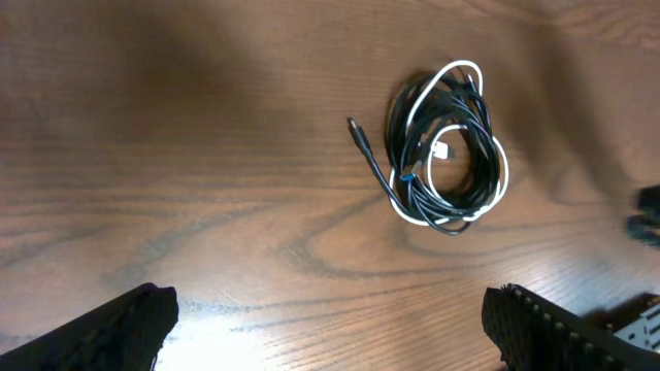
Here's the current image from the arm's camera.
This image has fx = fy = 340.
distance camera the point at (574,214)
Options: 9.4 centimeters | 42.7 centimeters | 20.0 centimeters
42.7 centimeters
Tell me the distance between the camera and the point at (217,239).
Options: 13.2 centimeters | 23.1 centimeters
23.1 centimeters
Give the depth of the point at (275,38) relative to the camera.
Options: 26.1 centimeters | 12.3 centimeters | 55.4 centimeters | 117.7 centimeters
26.1 centimeters
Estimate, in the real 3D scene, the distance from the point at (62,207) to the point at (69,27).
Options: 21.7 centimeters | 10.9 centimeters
10.9 centimeters
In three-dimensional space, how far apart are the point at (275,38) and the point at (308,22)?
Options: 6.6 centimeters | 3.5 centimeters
3.5 centimeters
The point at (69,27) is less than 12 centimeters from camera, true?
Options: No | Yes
No
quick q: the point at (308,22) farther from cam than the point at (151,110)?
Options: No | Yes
Yes
